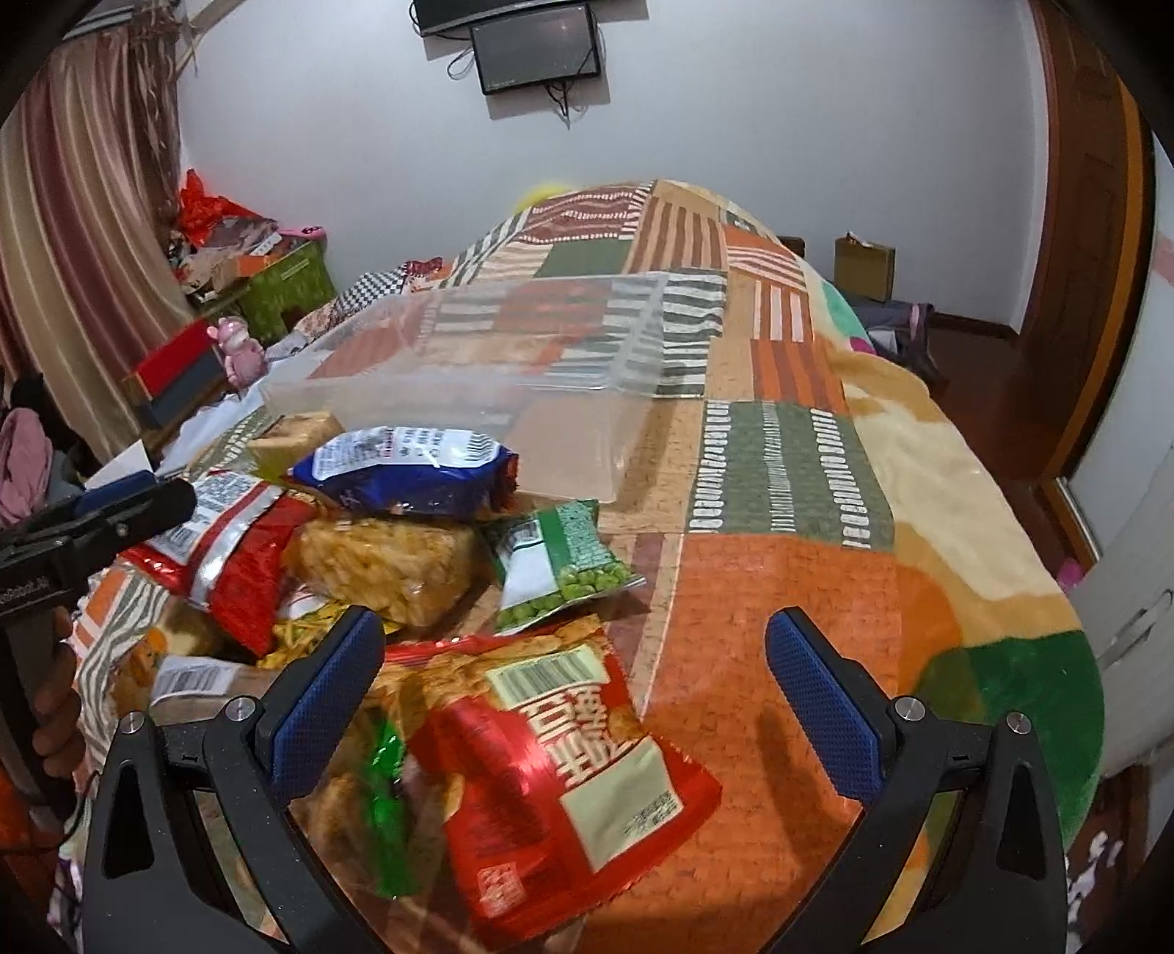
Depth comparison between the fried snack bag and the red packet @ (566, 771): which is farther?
fried snack bag
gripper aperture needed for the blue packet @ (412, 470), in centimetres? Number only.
3.7
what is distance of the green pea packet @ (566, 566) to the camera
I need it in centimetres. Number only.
16.9
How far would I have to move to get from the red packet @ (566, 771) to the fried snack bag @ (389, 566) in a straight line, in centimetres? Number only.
10.2
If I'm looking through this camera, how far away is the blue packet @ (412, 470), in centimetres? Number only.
17.5
